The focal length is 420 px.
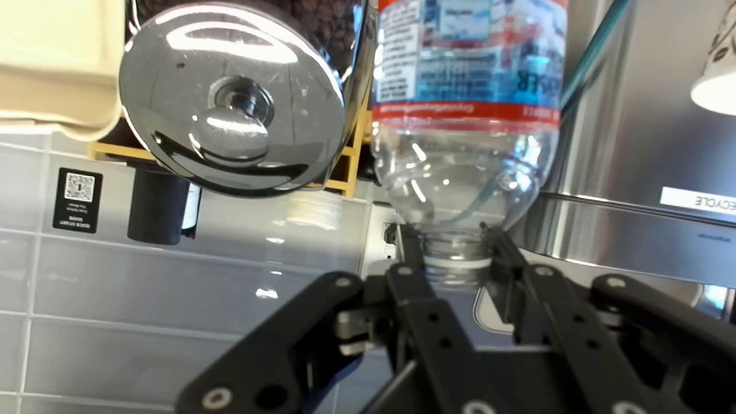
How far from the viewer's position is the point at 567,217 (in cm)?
31.5

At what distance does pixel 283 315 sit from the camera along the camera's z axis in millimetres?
105

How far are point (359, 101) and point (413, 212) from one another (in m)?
0.167

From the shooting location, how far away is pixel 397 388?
86 mm

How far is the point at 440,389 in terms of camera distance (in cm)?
7.3

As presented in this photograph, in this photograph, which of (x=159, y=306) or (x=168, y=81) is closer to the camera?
(x=168, y=81)

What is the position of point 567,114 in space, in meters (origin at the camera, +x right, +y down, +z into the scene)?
(0.147, -0.071, 0.318)

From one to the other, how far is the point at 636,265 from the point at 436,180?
242 millimetres

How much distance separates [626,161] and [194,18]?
0.292 metres

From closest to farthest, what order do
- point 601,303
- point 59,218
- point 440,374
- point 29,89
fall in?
point 440,374
point 601,303
point 29,89
point 59,218

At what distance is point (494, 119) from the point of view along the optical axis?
0.132 m

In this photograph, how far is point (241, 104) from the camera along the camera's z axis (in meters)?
0.240

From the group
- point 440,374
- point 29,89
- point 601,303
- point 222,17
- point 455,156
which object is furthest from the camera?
point 29,89

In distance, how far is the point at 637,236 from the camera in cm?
30.5

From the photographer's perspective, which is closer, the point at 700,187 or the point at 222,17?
the point at 222,17

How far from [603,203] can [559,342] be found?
9.91 inches

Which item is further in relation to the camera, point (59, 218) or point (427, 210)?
point (59, 218)

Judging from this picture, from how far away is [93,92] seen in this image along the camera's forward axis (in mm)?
275

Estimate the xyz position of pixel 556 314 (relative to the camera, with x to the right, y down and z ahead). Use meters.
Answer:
(0.043, 0.025, 0.099)

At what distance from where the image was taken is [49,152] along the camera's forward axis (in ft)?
1.662

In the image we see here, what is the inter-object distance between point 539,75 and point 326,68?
133 mm

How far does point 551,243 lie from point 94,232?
51.9cm

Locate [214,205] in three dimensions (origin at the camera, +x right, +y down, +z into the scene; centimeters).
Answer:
(-19.9, -0.4, 53.5)
